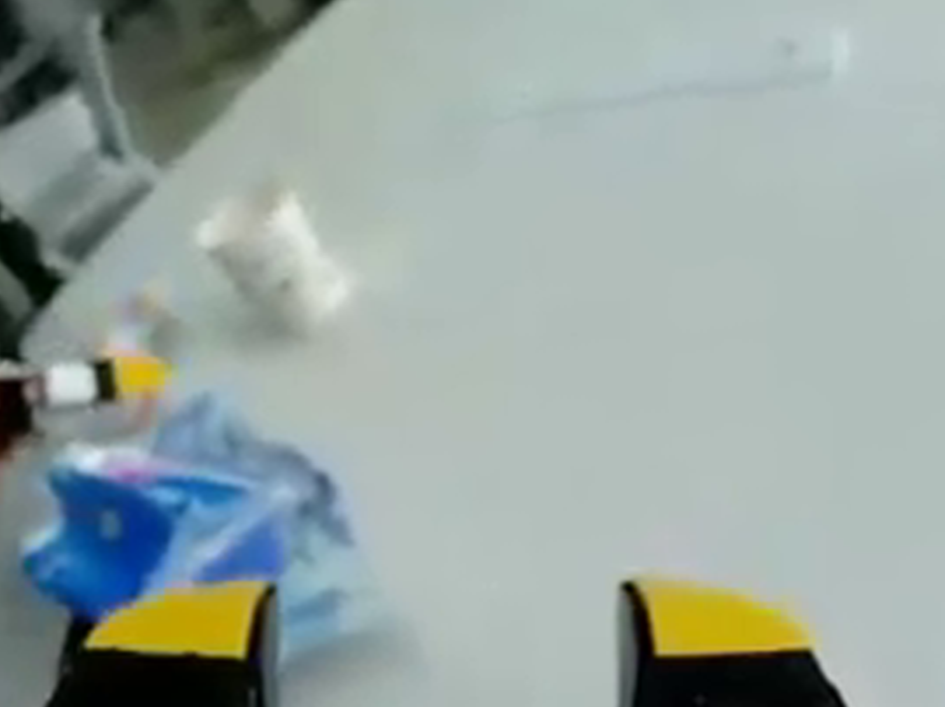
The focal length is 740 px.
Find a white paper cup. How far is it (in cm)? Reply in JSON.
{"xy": [267, 246], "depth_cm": 41.2}
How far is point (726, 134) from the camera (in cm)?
39.1
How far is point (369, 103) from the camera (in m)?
0.690
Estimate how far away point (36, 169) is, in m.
2.018
